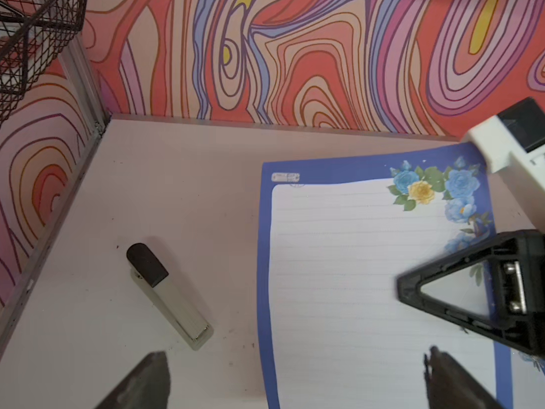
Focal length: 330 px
**Is the blue-bordered sheet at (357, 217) within a radius of 200 millimetres around the gripper fingertips? (Y/N)**
Y

